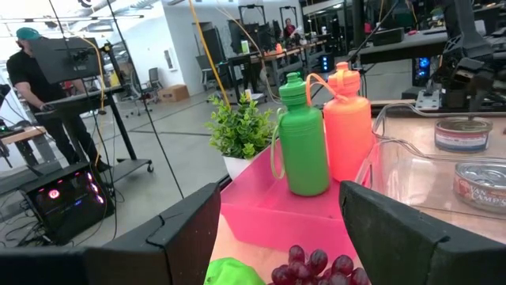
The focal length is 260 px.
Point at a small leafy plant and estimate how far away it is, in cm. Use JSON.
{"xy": [241, 127], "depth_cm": 44.6}
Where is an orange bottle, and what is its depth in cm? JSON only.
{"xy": [346, 114], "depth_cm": 38.2}
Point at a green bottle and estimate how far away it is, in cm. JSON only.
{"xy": [299, 127], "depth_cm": 37.9}
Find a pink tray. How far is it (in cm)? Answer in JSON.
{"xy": [277, 218], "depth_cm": 29.6}
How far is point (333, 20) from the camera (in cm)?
471.5
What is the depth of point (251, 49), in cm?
386.0
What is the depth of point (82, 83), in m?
2.28
